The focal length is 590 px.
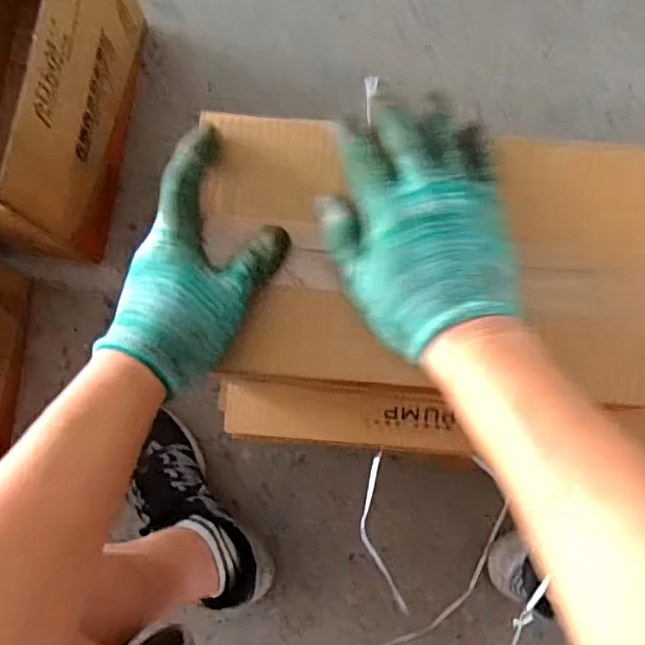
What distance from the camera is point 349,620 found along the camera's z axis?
27.86 inches

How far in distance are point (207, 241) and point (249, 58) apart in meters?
0.534

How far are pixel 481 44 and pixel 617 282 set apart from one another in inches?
21.72

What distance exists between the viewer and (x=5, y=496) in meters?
0.278

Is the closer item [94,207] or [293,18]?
[94,207]

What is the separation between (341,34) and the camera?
0.856 metres

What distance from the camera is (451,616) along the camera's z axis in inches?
27.51

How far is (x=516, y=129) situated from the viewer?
827mm

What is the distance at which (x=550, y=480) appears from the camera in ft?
0.968

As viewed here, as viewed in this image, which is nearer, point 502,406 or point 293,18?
point 502,406

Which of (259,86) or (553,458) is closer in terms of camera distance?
(553,458)

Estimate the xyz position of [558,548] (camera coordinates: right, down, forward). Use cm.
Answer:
(12.2, 11.8, 28.7)

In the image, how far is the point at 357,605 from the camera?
28.04 inches

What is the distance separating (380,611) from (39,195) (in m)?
0.625

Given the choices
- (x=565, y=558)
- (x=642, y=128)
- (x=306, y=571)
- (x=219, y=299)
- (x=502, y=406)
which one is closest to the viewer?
(x=565, y=558)

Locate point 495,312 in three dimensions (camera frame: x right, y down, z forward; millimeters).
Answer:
(102, -4, 347)

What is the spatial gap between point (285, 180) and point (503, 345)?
0.612 ft

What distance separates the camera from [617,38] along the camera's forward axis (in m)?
0.828

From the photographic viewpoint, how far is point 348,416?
616 mm

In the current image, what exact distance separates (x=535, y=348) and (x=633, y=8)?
72.2 centimetres

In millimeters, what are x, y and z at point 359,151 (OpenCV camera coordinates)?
(25, -105, 395)

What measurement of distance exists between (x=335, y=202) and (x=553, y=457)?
209 millimetres

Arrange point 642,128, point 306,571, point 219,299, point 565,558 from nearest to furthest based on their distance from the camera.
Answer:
point 565,558 → point 219,299 → point 306,571 → point 642,128
